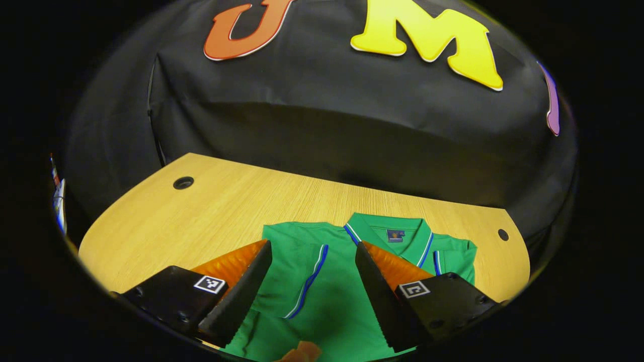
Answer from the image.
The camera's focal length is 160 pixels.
(1) Which is the more faraway one, the blue-striped cuff near (313, 276) or the wooden table near (211, 211)?
Solution: the wooden table
(2) Give the depth of the spot at (328, 74) relative to the camera. Measure in inches.
Solution: 9.7 inches
(3) How much distance separates the camera from the spot at (279, 109) (inches)?
Solution: 12.2 inches
(4) The spot at (406, 173): more than 30 inches from the lens or not? Return a boolean.
Solution: false
(5) how much farther is the spot at (256, 102) compared to the spot at (367, 91)
Measure in inches.
Solution: 1.7 inches
(6) At what distance from the camera does the spot at (352, 262) appear (inches)?
Solution: 8.0 inches
(7) i need the depth for the spot at (316, 234)
Measure in inches.
Solution: 9.5 inches
